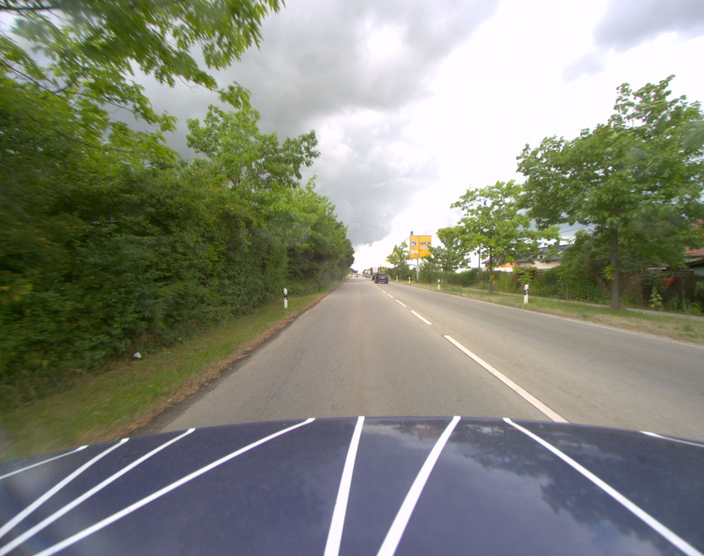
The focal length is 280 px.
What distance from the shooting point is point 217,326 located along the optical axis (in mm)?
8593

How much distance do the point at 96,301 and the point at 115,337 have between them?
65 cm

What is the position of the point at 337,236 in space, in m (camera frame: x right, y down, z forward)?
(-1.17, -3.56, 24.42)

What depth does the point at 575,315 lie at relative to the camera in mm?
9753

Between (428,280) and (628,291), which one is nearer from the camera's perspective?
(628,291)

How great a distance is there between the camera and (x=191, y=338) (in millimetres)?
7255

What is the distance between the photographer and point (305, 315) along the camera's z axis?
1158 centimetres

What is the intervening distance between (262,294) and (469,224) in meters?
13.2

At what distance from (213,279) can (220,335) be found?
160 centimetres

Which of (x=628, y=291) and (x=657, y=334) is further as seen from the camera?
(x=628, y=291)

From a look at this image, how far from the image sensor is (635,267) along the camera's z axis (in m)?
14.1

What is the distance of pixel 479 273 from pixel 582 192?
23033 millimetres

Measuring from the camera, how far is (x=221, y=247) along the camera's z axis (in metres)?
8.29

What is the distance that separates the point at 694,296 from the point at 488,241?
926 centimetres

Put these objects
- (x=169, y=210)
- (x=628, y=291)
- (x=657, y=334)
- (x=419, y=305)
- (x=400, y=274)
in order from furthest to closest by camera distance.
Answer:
(x=400, y=274), (x=628, y=291), (x=419, y=305), (x=657, y=334), (x=169, y=210)

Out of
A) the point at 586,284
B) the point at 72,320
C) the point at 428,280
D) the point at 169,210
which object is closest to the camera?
the point at 72,320

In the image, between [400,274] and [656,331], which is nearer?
[656,331]

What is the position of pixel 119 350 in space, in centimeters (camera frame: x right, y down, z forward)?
(-426, 133, 540)

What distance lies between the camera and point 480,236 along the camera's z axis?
1750 centimetres

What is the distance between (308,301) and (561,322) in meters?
12.1

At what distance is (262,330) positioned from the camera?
845cm

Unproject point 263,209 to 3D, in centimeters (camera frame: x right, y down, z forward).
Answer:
(-310, -241, 1011)

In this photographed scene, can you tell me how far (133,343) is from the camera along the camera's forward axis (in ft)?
18.7
